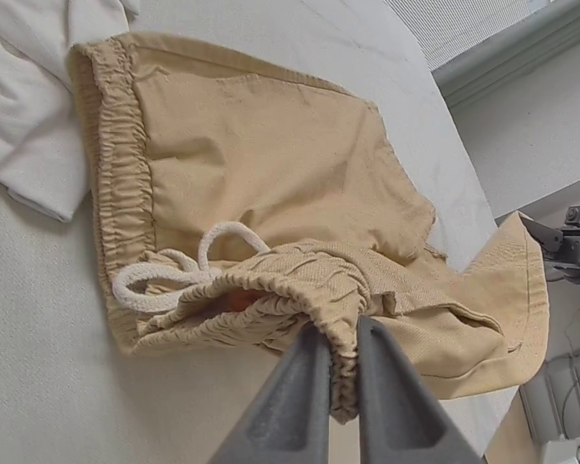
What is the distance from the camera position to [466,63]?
146.6cm

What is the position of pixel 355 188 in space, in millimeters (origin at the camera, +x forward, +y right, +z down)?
(394, 79, -51)

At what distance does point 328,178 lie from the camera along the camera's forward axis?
12.91 inches

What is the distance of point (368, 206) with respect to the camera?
1.251 ft

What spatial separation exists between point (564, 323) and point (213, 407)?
2715 millimetres

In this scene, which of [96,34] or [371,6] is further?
[371,6]

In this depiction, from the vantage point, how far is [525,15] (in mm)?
1269

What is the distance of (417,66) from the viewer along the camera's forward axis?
1033 millimetres

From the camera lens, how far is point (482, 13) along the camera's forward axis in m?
1.264

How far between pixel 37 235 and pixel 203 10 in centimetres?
26.7

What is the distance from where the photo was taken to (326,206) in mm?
307

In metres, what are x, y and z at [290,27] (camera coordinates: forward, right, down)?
(0.412, -0.005, -0.286)

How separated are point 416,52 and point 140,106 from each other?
133.5cm

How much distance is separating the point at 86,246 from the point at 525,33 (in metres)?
2.007

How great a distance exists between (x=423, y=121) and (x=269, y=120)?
0.605 meters

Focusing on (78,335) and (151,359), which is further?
(151,359)

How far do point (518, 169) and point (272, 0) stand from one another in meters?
1.876

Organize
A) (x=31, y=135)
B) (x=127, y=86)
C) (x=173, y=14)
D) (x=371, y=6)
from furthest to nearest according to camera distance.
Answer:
(x=371, y=6) → (x=173, y=14) → (x=127, y=86) → (x=31, y=135)

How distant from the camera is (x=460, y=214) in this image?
70.6 cm

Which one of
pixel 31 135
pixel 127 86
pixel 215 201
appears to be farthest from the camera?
pixel 215 201

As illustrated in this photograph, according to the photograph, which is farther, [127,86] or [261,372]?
[261,372]

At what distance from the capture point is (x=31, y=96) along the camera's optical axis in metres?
0.139

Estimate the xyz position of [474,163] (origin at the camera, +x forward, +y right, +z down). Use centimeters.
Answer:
(183.7, 114.6, -38.5)
